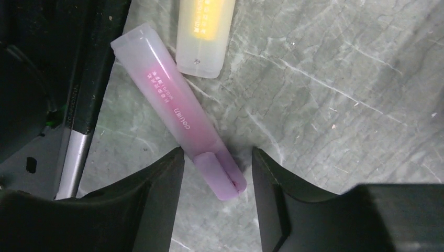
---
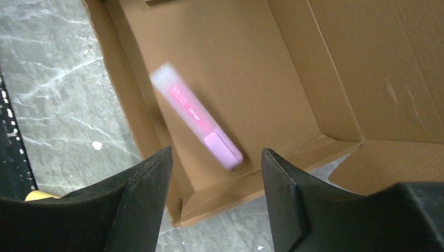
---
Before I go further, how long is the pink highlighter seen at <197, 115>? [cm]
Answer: 13.6
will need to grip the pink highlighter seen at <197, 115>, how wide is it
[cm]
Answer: 2.6
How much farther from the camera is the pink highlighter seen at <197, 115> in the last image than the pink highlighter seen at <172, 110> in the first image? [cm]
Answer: 12.0
